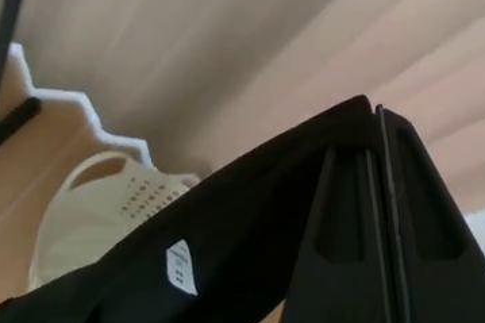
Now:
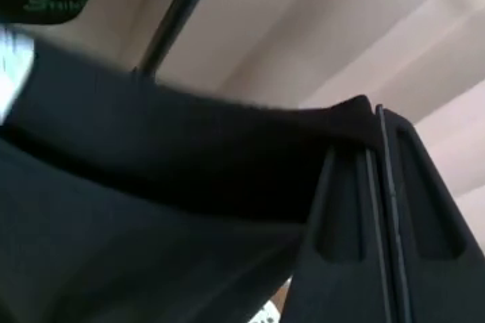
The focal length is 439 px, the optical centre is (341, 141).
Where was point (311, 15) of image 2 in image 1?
out of view
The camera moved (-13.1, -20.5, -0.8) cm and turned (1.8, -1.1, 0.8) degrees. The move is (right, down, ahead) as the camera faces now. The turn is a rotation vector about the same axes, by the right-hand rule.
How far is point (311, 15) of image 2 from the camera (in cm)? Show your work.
Same point in image 1: out of view, so can't triangulate
Depth ≈ 68.4 cm
